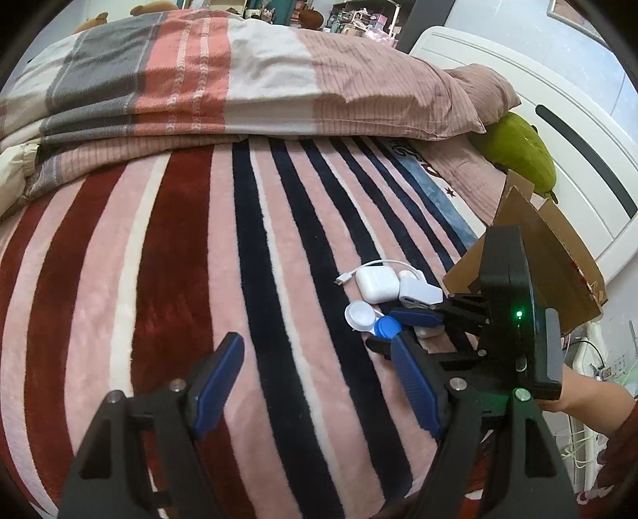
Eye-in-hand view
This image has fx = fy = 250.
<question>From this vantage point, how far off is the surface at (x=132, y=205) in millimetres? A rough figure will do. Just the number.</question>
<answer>232</answer>
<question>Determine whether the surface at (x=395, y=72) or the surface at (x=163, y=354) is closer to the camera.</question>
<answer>surface at (x=163, y=354)</answer>
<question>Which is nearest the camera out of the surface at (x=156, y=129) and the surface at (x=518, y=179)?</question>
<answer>surface at (x=518, y=179)</answer>
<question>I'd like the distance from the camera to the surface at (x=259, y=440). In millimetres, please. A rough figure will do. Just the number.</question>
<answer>142</answer>
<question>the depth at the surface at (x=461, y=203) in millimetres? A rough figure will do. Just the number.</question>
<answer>477</answer>
